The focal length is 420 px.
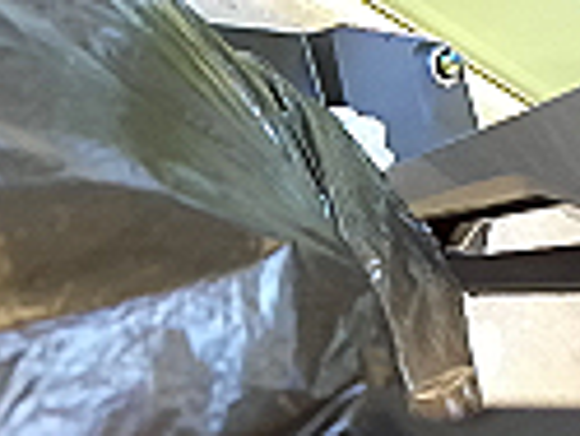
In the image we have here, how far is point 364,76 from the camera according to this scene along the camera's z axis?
58.1cm

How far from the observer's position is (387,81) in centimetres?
59.5

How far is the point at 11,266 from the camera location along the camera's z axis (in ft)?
0.32

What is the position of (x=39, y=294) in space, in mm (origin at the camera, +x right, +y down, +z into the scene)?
(-61, 19, 97)

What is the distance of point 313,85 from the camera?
0.58 meters

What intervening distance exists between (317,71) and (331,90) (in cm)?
3.4

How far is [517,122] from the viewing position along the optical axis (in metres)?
0.19

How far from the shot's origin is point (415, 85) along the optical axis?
2.014 feet

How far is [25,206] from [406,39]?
0.62 metres

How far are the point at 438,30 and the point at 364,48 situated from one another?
1.544ft

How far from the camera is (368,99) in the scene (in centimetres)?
58.0

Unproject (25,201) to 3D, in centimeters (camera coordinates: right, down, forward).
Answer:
(-6.9, -0.4, 10.4)

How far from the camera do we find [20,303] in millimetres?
94

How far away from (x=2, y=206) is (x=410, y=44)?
62.4cm

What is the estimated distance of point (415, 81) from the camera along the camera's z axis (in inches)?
24.19

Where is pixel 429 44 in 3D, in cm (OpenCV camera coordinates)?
(19.9, -25.1, 62.9)

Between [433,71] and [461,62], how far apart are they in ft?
0.15
